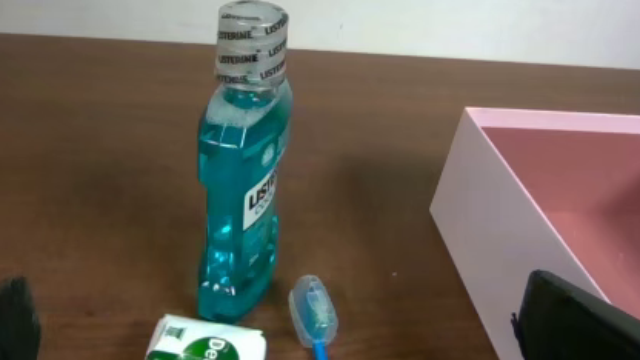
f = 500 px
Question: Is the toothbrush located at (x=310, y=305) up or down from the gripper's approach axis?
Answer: down

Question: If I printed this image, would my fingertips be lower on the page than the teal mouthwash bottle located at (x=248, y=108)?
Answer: yes

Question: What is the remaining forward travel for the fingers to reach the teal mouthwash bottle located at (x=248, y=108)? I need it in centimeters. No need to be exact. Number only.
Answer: 13

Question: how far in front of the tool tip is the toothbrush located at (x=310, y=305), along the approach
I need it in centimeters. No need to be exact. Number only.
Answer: 13

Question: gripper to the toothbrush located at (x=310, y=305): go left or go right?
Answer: right

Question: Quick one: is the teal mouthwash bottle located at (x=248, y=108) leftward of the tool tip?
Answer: yes

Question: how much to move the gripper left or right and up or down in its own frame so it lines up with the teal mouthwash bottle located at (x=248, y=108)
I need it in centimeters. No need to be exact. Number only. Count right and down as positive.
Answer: (-2, 2)

